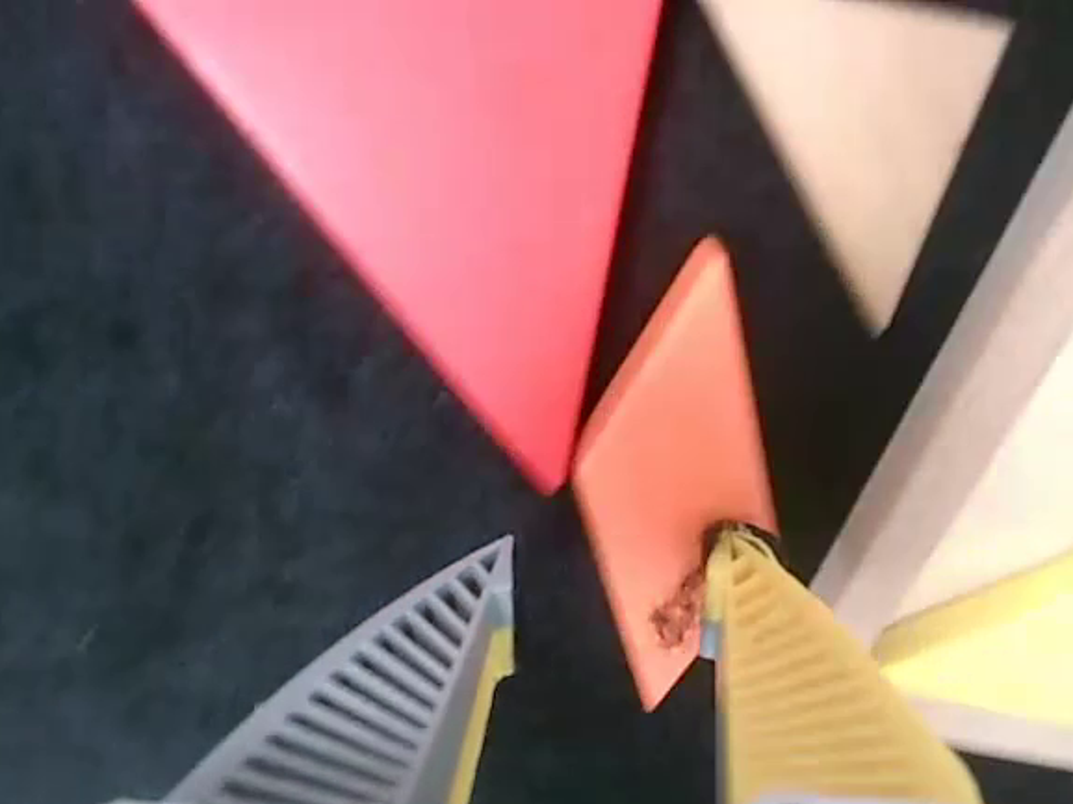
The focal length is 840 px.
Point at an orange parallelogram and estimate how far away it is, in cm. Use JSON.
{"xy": [665, 466], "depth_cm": 11.9}
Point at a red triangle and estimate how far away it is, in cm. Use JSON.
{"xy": [435, 186], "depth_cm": 9.8}
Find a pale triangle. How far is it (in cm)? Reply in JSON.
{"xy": [862, 132], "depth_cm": 9.6}
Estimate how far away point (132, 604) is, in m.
0.133
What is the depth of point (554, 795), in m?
0.153
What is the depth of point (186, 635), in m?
0.137
